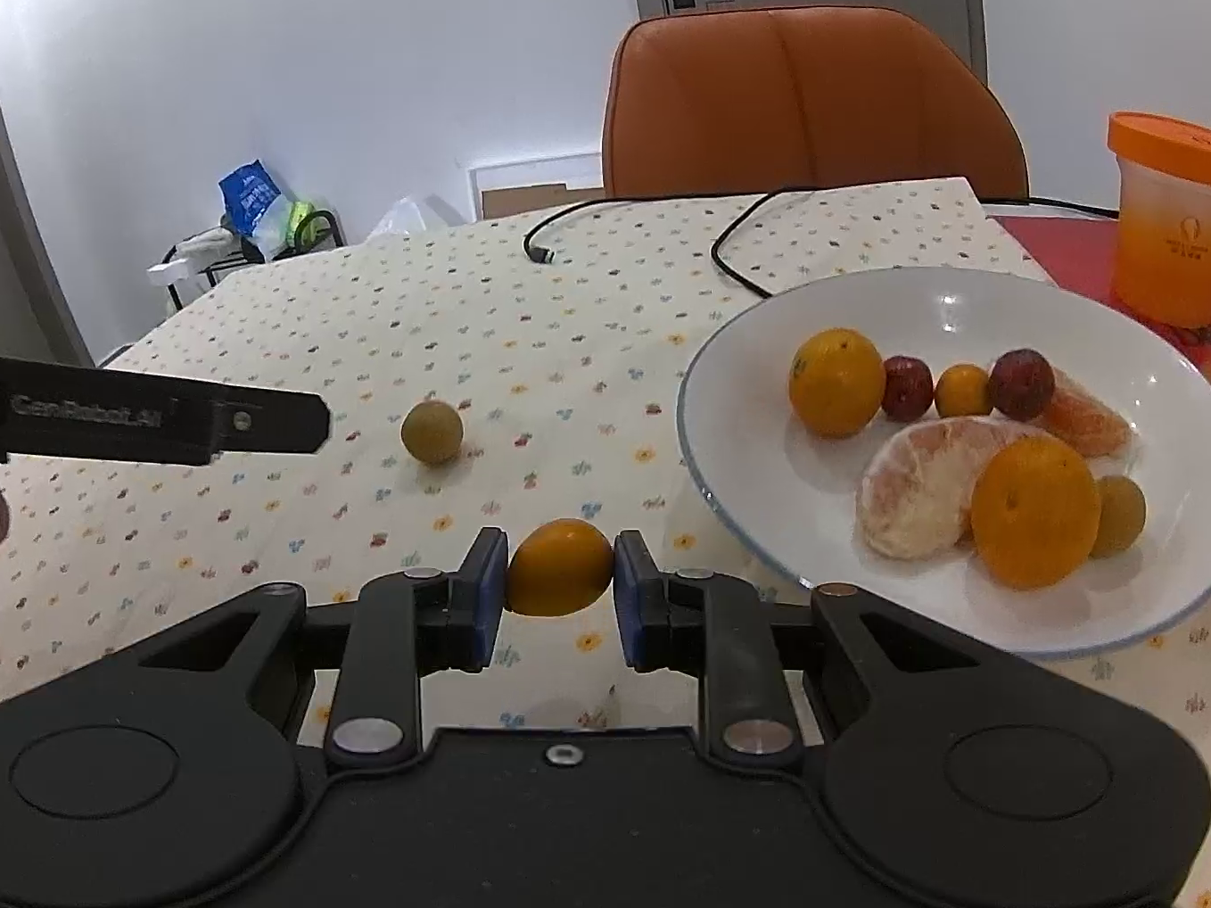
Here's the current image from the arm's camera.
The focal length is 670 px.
To slide the dark red round fruit @ column 1024, row 381 to the horizontal centre of the photo, which way should it move, right or left?
1) left 2) right
1) left

To slide the small orange fruit @ column 1038, row 498 toward the centre of the photo, which side of it should you push on, right or left?
1) left 2) right
2) right

The dark red round fruit @ column 1024, row 381 should sit in the middle of the final image. Trimming is not allowed, only adding canvas: which side, right or left?
1) right 2) left
1) right

If the arm slides the yellow-green fruit @ column 434, row 425 to the left in the image, does that move it toward or away from the small orange fruit @ column 1038, row 498?
1) away from 2) toward
1) away from

